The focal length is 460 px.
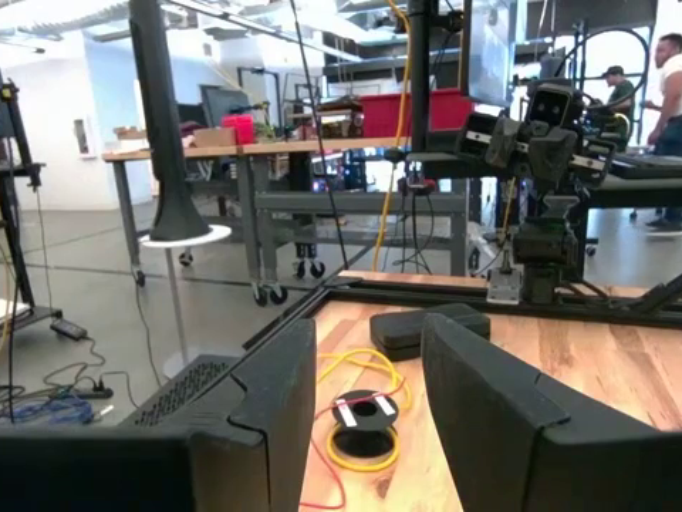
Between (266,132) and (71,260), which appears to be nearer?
(266,132)

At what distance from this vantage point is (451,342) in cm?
8.7

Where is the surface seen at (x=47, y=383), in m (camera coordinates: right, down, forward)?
(-1.345, 0.582, 2.033)

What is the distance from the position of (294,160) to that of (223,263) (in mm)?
1254

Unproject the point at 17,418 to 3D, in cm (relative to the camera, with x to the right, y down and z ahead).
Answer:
(-129.2, 65.0, 176.4)

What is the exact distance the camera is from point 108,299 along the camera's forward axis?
3.066 metres

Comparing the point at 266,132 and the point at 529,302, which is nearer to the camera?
the point at 529,302

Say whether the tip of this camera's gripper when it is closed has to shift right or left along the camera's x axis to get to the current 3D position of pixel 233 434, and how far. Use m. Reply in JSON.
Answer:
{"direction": "left", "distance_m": 0.019}

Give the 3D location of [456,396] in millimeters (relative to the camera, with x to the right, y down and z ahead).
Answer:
(21, 25, 83)

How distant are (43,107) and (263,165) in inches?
164.73

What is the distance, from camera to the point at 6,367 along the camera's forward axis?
7.158 ft

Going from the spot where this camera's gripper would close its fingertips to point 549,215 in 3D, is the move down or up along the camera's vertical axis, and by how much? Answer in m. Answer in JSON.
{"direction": "up", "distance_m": 0.082}

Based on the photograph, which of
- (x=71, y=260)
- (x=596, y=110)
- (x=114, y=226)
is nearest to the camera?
(x=596, y=110)

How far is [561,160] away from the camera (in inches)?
21.99

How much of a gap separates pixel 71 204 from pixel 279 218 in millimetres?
3941

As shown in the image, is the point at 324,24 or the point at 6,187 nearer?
the point at 6,187

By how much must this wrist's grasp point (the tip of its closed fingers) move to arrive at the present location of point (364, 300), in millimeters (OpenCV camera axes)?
(36, 62, 735)

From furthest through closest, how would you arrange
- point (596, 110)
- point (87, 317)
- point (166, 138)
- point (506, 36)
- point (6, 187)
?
point (87, 317), point (6, 187), point (166, 138), point (506, 36), point (596, 110)

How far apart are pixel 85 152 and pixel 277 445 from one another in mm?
6389

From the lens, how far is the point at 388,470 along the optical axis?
43.1 centimetres

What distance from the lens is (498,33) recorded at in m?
1.161

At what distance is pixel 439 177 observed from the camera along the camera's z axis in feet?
3.710

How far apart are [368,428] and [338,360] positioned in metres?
0.201

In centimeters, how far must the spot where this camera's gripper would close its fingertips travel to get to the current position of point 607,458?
6.6

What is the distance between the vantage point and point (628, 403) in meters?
0.513

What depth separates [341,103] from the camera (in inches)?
96.57

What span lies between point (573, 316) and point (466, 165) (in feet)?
1.611
